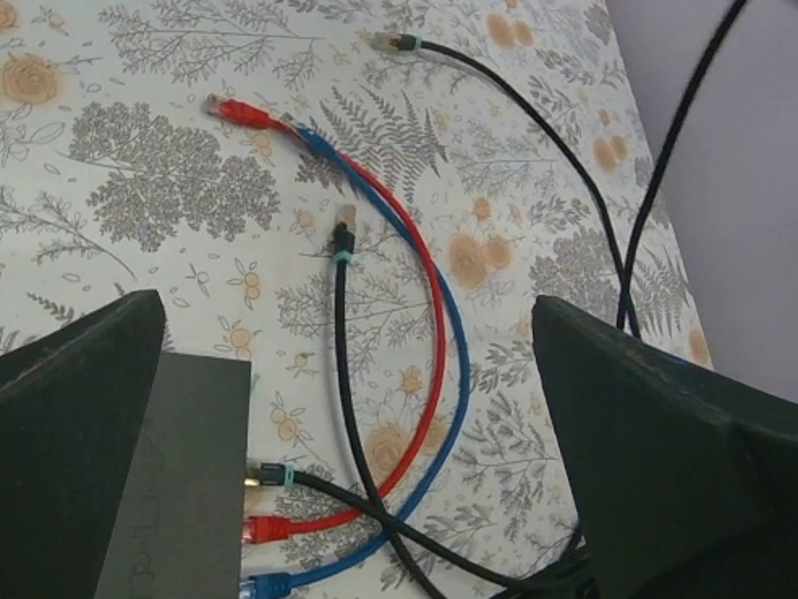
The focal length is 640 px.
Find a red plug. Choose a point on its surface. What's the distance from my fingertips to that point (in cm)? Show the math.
Where the fingertips would meet: at (345, 309), depth ≈ 14.9 cm
Red plug: at (261, 530), depth ≈ 33.0 cm
Ahead = object depth - fingertip depth = 33.0 - 14.9 = 18.1 cm
Right of the fingertips ≈ -4.6 cm
Down from the fingertips ≈ 13.8 cm
Total distance = √(ahead² + right² + down²) = √(18.1² + (-4.6)² + 13.8²) = 23.2 cm
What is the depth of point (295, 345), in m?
0.393
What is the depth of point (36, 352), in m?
0.103
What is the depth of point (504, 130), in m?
0.593
